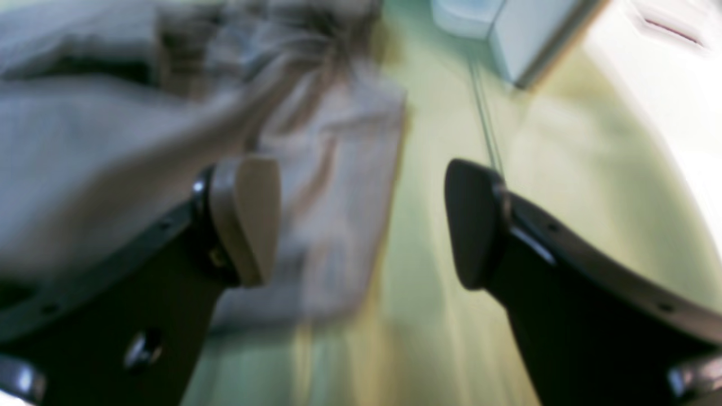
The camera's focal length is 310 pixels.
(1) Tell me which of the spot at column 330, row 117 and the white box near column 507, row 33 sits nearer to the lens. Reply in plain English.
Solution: I'd say the spot at column 330, row 117.
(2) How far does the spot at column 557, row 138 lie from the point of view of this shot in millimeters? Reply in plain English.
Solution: 279 mm or so.
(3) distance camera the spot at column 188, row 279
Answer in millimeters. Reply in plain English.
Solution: It's roughly 72 mm from the lens.
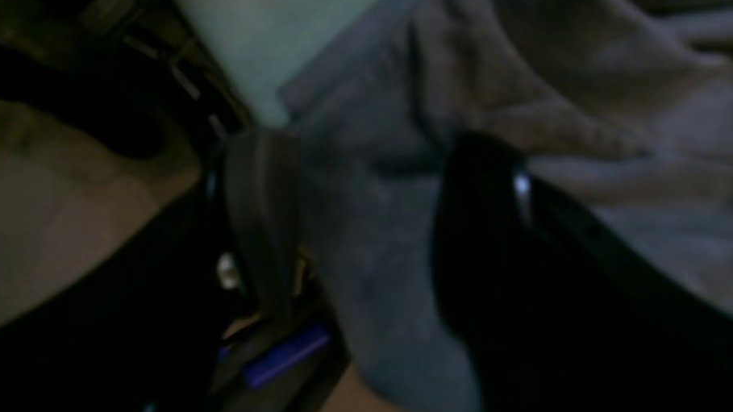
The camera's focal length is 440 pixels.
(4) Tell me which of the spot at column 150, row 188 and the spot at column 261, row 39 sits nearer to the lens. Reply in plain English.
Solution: I'd say the spot at column 261, row 39.
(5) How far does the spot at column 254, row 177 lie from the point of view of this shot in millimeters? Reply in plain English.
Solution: 88 mm or so.
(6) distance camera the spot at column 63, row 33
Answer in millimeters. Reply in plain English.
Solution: It's roughly 994 mm from the lens.
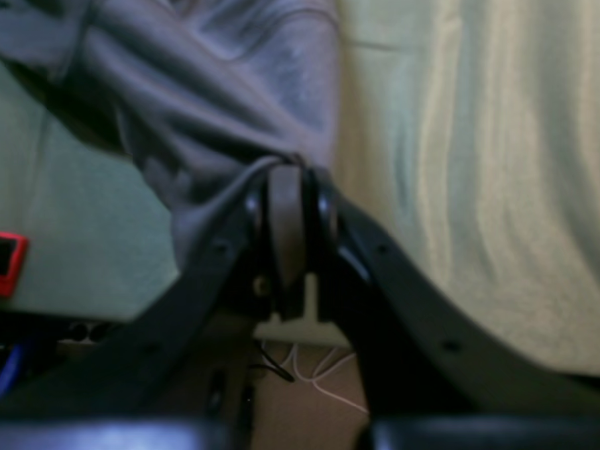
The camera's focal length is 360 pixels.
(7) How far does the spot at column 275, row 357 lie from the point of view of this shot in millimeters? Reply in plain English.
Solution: 905 mm or so.
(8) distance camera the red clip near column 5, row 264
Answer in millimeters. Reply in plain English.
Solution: It's roughly 195 mm from the lens.
